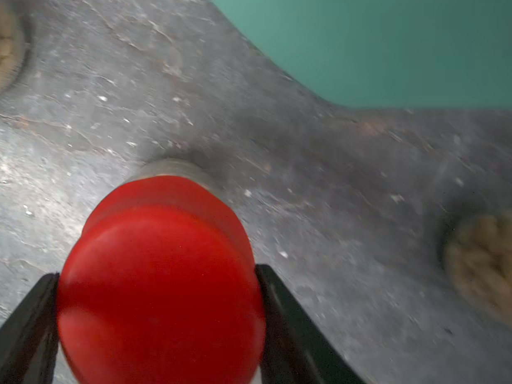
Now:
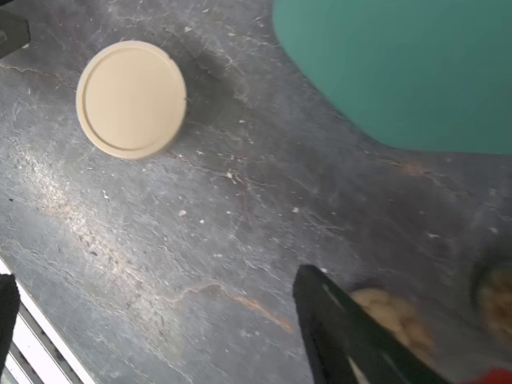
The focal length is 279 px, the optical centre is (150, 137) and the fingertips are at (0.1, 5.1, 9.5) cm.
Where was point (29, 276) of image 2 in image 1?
out of view
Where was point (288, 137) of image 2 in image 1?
[232, 111]
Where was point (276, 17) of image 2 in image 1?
out of view
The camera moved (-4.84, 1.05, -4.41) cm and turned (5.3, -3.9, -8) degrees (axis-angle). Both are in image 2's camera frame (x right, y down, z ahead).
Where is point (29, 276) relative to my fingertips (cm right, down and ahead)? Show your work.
Match in image 1: out of view, so can't triangulate
Depth ≈ 27.3 cm
Right of the camera ≈ -11.8 cm
Down from the camera ≈ 12.7 cm
Offset = (right, down, depth) − fingertips = (-11.8, 12.7, 27.3) − (0.1, 5.1, 9.5) = (-11.9, 7.6, 17.8) cm
Would closing now pinch that exact spot? no
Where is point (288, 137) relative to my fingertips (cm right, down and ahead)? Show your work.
Match in image 1: (232, 111)
Lens distortion: small
Without the rotation = (232, 111) rotated by (-5.3, 3.9, 8) degrees = (254, 150)
Shift in x = 254 − 288 = -34 px
Pixels from centre = 254 − 150 = 104 px
Depth = (focal length × move right − pixels from centre × move ahead) ÷ shift = (279 × (-4.84) − 104 × (-4.41)) ÷ (-34) = (-1350.36 − (-458.64)) ÷ (-34) = -891.72 ÷ (-34) = 26.2 cm
Right of the camera = (x − centre x) × depth ÷ focal length = (288 − 150) × 26.2 ÷ 279 = 13.0 cm
Down from the camera = (y − centre y) × depth ÷ focal length = (137 − 137) × 26.2 ÷ 279 = 0.0 cm
Offset = (right, down, depth) − fingertips = (13.0, 0.0, 26.2) − (0.1, 5.1, 9.5) = (12.9, -5.1, 16.7) cm
Would closing now pinch that exact spot? no
